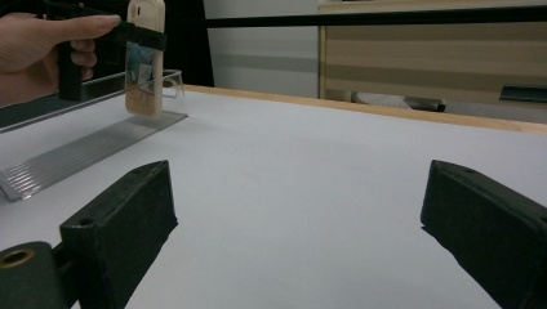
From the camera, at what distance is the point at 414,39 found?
123.3 cm

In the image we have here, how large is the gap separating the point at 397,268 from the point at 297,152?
17.4 cm

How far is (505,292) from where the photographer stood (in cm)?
6.9

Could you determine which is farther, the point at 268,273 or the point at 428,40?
the point at 428,40

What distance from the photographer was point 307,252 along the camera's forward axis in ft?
0.666

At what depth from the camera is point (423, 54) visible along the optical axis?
124.7 cm

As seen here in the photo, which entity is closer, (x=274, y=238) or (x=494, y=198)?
(x=494, y=198)

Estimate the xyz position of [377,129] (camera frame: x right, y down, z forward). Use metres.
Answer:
(0.139, -0.033, 0.372)

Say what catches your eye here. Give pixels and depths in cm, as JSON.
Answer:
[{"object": "low raised lip", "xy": [83, 151], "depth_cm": 36.6}]

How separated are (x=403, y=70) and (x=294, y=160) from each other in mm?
1234

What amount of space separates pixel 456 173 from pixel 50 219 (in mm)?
314

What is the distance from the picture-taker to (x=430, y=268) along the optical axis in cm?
18.5

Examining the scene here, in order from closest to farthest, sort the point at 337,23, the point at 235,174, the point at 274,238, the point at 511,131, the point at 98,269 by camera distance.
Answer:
the point at 98,269 → the point at 274,238 → the point at 235,174 → the point at 511,131 → the point at 337,23

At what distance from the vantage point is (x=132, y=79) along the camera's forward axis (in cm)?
41.2

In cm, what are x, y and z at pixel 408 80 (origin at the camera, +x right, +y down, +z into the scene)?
(64.7, -35.4, 133.6)

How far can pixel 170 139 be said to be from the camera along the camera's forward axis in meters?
0.386

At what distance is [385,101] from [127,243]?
1.907 m

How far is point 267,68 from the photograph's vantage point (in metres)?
1.639
